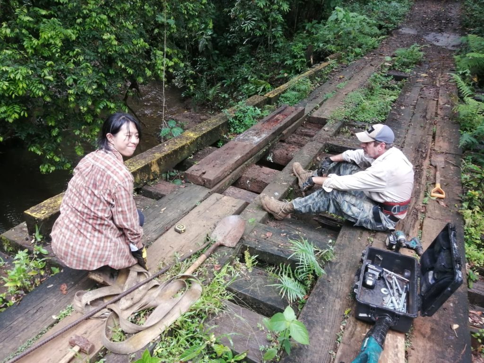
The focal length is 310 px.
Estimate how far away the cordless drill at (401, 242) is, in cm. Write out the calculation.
Edges: (385, 241), (422, 248)
True span ≈ 36.6 cm
Span in pixels = √((422 - 385)² + (248 - 241)²) = 38 px
Distance from the camera = focal length × true span / span in pixels = 310 × 36.6 / 38 = 298.6 cm
